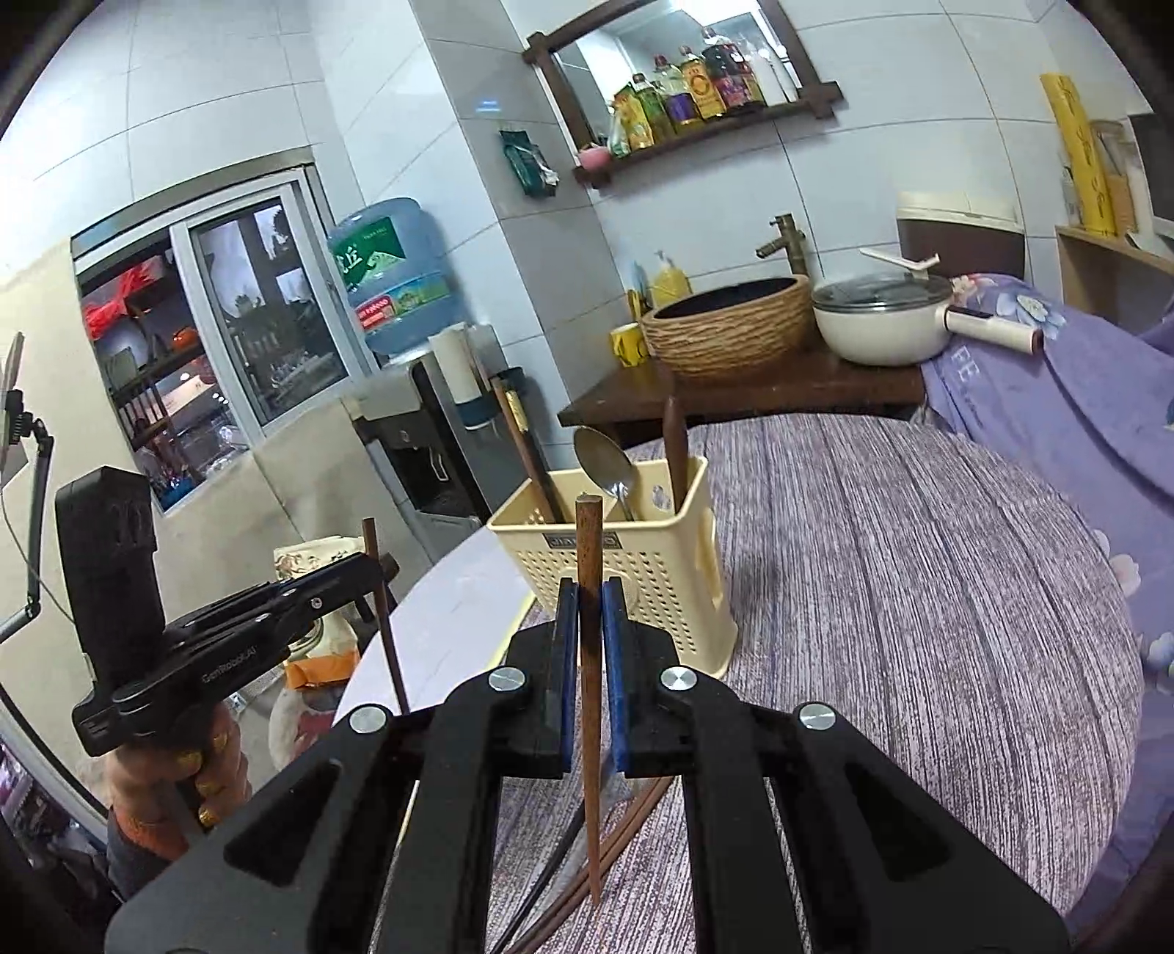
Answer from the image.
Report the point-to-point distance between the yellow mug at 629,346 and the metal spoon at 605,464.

0.945 m

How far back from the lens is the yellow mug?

1.186 m

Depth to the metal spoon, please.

0.309 m

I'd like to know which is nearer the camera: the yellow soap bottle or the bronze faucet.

the bronze faucet

